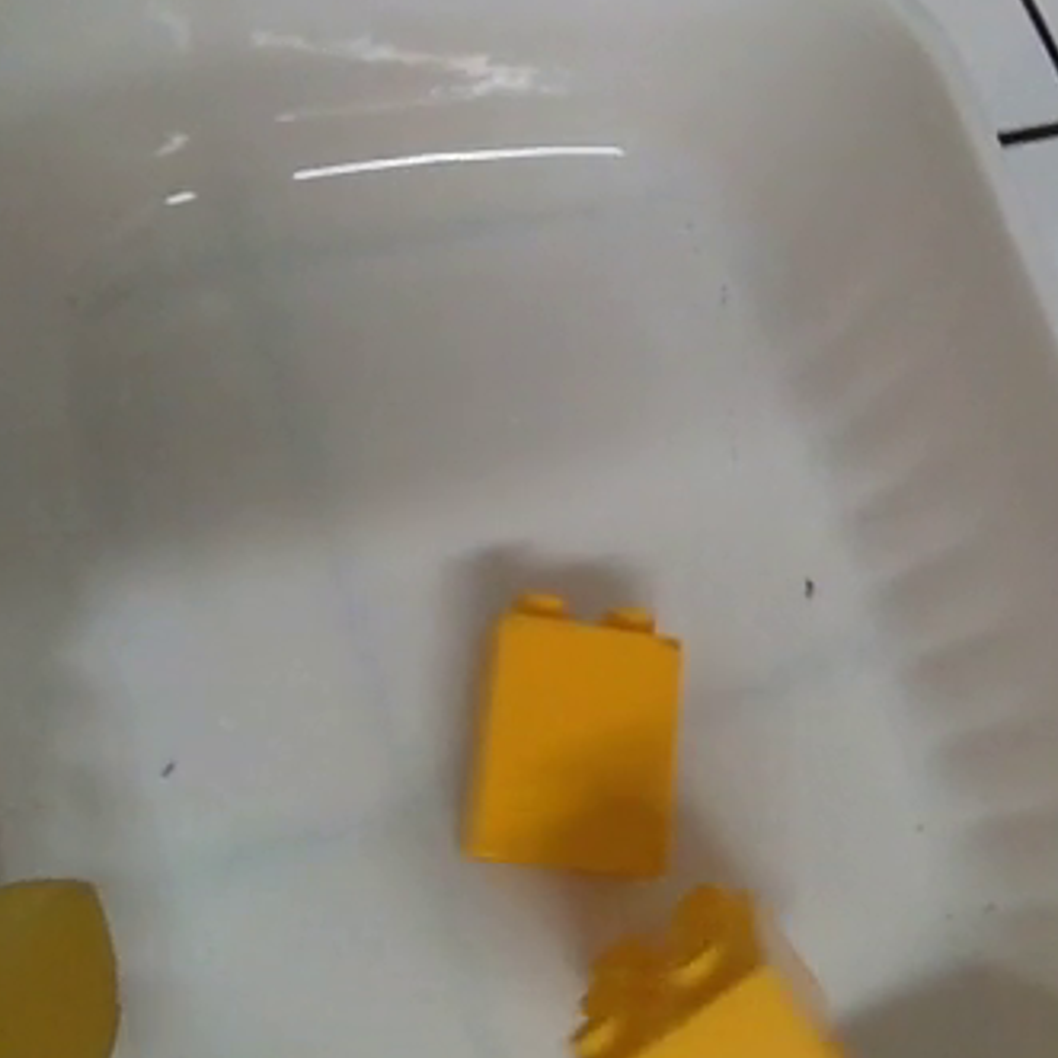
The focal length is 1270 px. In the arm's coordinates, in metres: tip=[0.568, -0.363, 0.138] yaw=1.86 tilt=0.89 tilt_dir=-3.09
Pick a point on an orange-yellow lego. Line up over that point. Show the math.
Orange-yellow lego: pixel (583, 695)
Spot straight below the gripper: (392, 981)
Offset right in the image ≈ 0.025 m
Offset up in the image ≈ 0.044 m
Image right, in the arm's axes = (cos(yaw), sin(yaw)) = (cos(1.86), sin(1.86)) = (-0.285, 0.958)
Image up, in the arm's axes = (-sin(yaw), cos(yaw)) = (-0.958, -0.285)
Move = offset right × image right + offset up × image up = 0.025 × (-0.285, 0.958) + 0.044 × (-0.958, -0.285) = (-0.049, 0.011) m
New position = tip + move = (0.568, -0.363) + (-0.049, 0.011) = (0.519, -0.352) m
Distance to move = √((-0.049)² + 0.011²) = 0.050 m
Lined up already (within 0.02 m)? 0.050 ≥ 0.02, so no
